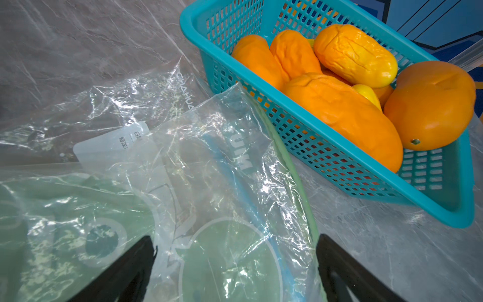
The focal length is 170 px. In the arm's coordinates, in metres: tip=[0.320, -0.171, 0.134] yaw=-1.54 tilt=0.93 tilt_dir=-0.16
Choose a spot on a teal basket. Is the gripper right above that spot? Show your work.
Teal basket: pixel (431, 183)
Going straight down, the gripper lands at: (211, 238)
Offset right in the picture ~ 0.247 m
Offset up in the picture ~ 0.054 m
Picture right, in the arm's axes = (cos(yaw), sin(yaw)) = (cos(-1.54), sin(-1.54)) = (0.031, -1.000)
Picture up, in the arm's axes = (-sin(yaw), cos(yaw)) = (1.000, 0.031)
Move = offset right * picture right + offset up * picture up = 0.247 * (0.031, -1.000) + 0.054 * (1.000, 0.031) = (0.062, -0.245) m
Target = tip + move = (0.320, -0.171) + (0.062, -0.245) = (0.382, -0.416) m
Length of the move = sqrt(0.062**2 + (-0.245)**2) = 0.253 m
Lined up (within 0.02 m)? 0.253 >= 0.02, so no
